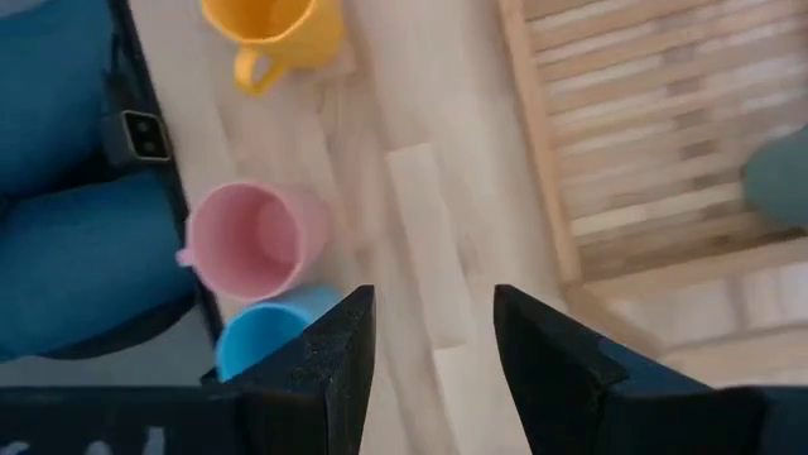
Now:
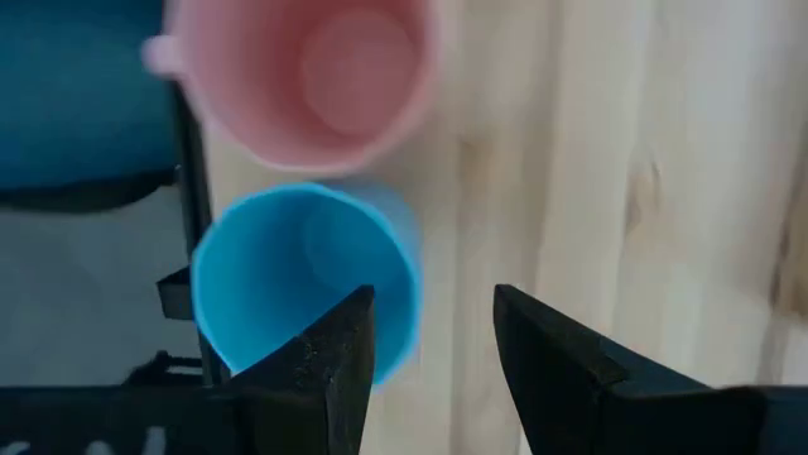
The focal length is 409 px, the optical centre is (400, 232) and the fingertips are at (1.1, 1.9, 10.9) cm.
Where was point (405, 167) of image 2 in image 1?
[326, 272]
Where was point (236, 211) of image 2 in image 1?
[233, 324]
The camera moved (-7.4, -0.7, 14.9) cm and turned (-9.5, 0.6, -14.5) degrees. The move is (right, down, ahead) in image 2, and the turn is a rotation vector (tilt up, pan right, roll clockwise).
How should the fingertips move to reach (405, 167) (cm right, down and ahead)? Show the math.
Same point in image 1: (326, 272)
Lens distortion: small
With the camera's turn undone = (326, 272) rotated by (9.5, -0.6, 14.5) degrees = (322, 184)
Shift in x = 322 - 405 = -83 px
Pixels from centre = 322 - 400 = -78 px
Depth = (focal length * move right - pixels from centre * move ahead) / shift = (409 * (-7.4) - (-78) * 14.9) / (-83) = (-3026.6 - (-1162.2)) / (-83) = -1864.4 / (-83) = 22.5 cm
Right of the camera = (x - centre x) * depth / focal length = (405 - 400) * 22.5 / 409 = 0.3 cm
Down from the camera = (y - centre y) * depth / focal length = (167 - 232) * 22.5 / 409 = -3.6 cm
From the fingertips = (right, down, depth) - fingertips = (0.3, -3.6, 22.5) - (1.1, 1.9, 10.9) = (-0.8, -5.5, 11.6) cm
Would closing now pinch that exact spot? no
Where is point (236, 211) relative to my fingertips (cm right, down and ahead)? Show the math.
Same point in image 1: (233, 324)
Lens distortion: small, but the shift is too small to rely on once the turn is undone
Depth ≈ 14.3 cm
Right of the camera = (x - centre x) * depth / focal length = (236 - 400) * 14.3 / 409 = -5.7 cm
Down from the camera = (y - centre y) * depth / focal length = (211 - 232) * 14.3 / 409 = -0.7 cm
From the fingertips = (right, down, depth) - fingertips = (-5.7, -0.7, 14.3) - (1.1, 1.9, 10.9) = (-6.8, -2.6, 3.4) cm
Would closing now pinch that exact spot? no
